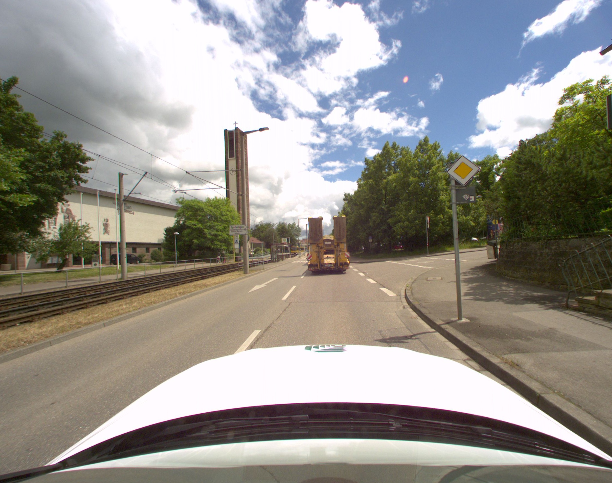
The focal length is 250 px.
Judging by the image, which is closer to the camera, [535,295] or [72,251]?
[535,295]

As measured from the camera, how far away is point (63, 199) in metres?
17.8

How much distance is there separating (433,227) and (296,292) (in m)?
20.7

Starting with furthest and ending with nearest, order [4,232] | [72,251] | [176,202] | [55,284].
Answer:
[176,202]
[72,251]
[4,232]
[55,284]

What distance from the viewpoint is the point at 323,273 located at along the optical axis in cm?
1577

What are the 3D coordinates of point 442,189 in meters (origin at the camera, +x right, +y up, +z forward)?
(14.08, 5.30, 25.45)

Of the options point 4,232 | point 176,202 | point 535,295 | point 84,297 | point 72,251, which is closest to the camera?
point 535,295

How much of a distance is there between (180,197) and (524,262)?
45093 mm

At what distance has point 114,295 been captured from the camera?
1115cm

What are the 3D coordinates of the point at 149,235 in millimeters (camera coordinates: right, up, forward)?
(-38334, 1289, 65175)

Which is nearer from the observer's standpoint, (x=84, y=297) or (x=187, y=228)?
(x=84, y=297)

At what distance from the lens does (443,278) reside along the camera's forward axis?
9495mm

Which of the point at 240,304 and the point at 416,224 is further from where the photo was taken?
the point at 416,224

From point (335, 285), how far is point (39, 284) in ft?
58.7

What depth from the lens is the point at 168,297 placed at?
8534 mm

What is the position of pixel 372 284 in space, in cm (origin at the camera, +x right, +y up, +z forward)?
(276, -176, 1025)

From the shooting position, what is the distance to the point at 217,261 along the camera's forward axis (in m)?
39.1

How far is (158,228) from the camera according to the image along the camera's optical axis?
6781 centimetres

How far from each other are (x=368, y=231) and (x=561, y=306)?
27.8 m

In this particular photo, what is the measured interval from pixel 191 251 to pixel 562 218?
45.2m

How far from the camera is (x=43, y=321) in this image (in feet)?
22.4

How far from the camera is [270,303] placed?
7318 mm

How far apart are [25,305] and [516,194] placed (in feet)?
55.1
